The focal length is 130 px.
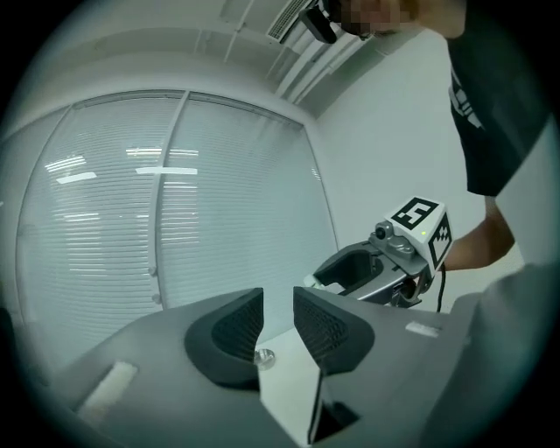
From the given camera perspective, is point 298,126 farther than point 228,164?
Yes

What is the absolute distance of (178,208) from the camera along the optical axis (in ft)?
1.614

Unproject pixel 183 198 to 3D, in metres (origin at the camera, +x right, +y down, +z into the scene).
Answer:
(-0.434, -0.112, 0.510)

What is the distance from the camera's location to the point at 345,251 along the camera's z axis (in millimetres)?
189

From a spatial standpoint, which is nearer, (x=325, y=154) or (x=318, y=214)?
(x=318, y=214)

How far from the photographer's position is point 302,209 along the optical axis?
33.38 inches

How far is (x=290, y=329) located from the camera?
23.16 inches

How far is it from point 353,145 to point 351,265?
1.255 m

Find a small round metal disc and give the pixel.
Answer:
[264, 357]

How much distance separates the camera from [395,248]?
0.413ft

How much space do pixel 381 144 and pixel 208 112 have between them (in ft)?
4.279

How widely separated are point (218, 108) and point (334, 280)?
117.3cm

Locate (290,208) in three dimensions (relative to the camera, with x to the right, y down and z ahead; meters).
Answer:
(0.062, -0.088, 0.798)

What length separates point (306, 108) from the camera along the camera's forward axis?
1.323 m

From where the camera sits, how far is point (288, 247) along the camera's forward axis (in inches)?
28.56

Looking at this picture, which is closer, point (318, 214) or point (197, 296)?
point (197, 296)

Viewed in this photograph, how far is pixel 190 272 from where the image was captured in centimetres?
46.0

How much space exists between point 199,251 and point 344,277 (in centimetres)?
54.3
